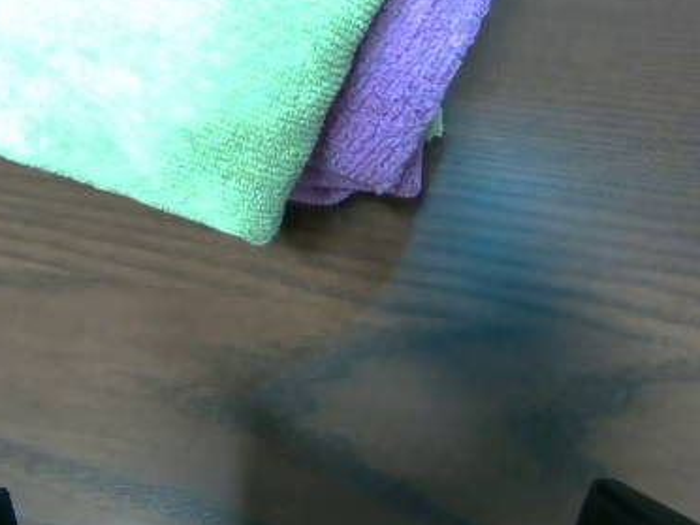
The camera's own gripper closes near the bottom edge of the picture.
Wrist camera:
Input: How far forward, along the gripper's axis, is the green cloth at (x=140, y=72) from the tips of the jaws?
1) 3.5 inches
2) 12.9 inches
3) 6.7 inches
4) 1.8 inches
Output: 1) 3.5 inches
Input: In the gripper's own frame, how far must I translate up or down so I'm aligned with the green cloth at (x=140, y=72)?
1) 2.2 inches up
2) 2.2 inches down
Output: 1) 2.2 inches up
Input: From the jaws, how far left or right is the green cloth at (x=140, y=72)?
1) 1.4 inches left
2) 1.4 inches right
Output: 1) 1.4 inches left
